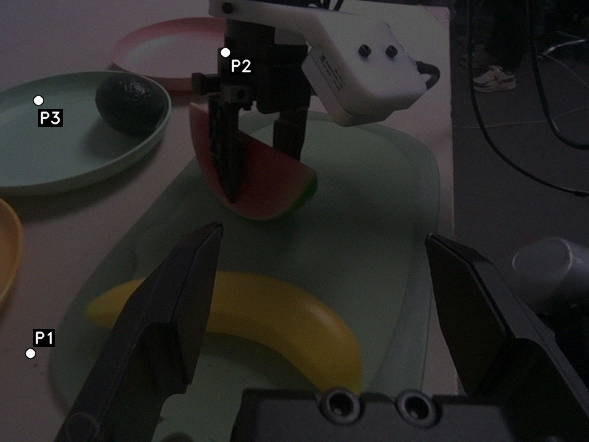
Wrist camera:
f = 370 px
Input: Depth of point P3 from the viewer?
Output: Point P3 lies at roughly 37.8 cm from the camera.
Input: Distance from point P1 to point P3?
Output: A string stretched from point P3 to point P1 would measure 28.5 cm.
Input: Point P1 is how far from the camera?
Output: Point P1 is at a depth of 21.4 cm.
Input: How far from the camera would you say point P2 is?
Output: Point P2 sits 22.9 cm from the camera.
